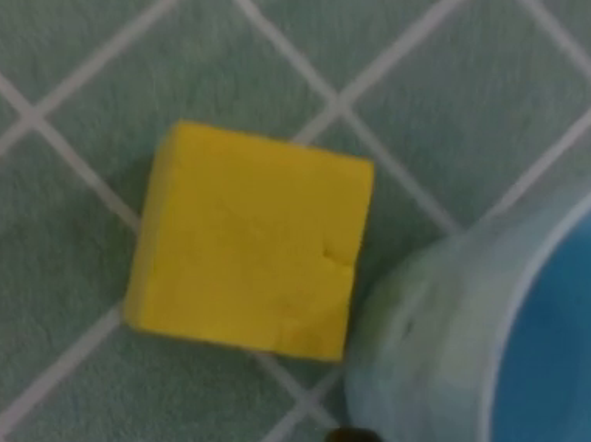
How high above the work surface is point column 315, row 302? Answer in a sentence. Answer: Measured up from the work surface, point column 315, row 302 is at 3.8 cm.
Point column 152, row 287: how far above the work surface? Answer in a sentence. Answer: Measured up from the work surface, point column 152, row 287 is at 3.7 cm.
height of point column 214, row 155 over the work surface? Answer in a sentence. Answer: Relative to the work surface, the height of point column 214, row 155 is 3.8 cm.
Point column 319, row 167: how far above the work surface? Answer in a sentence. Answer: Relative to the work surface, the height of point column 319, row 167 is 3.8 cm.
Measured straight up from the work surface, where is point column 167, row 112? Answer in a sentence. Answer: Measured up from the work surface, point column 167, row 112 is at 0.0 cm.
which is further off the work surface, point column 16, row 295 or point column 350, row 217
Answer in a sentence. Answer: The one that's higher is point column 350, row 217.
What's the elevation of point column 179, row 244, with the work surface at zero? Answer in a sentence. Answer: Measured up from the work surface, point column 179, row 244 is at 3.8 cm.
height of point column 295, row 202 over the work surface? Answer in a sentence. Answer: Point column 295, row 202 is 3.8 cm above the work surface.
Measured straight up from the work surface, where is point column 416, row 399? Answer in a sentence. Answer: Measured up from the work surface, point column 416, row 399 is at 6.1 cm.
